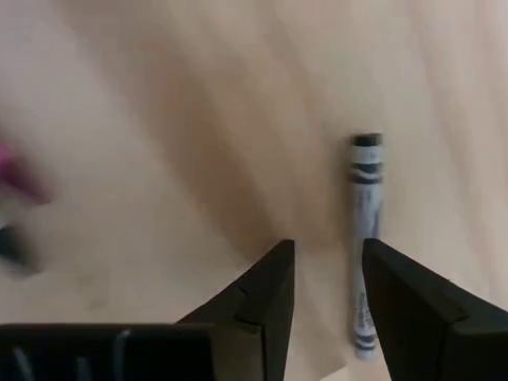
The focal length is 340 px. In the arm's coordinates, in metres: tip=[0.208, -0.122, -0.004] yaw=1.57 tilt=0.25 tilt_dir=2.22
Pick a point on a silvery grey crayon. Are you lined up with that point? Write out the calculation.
Silvery grey crayon: pixel (367, 143)
Where the gripper would land: (327, 241)
Gap right in the image ≈ 0.013 m
Gap up in the image ≈ 0.033 m
Image right, in the arm's axes = (cos(yaw), sin(yaw)) = (cos(1.57), sin(1.57)) = (0.001, 1.000)
Image up, in the arm's axes = (-sin(yaw), cos(yaw)) = (-1.000, 0.001)
Move = gap right × image right + gap up × image up = 0.013 × (0.001, 1.000) + 0.033 × (-1.000, 0.001) = (-0.033, 0.013) m
Target = tip + move = (0.208, -0.122) + (-0.033, 0.013) = (0.175, -0.109) m
Length of the move = √((-0.033)² + 0.013²) = 0.035 m
Lined up (within 0.02 m)? 0.035 ≥ 0.02, so no
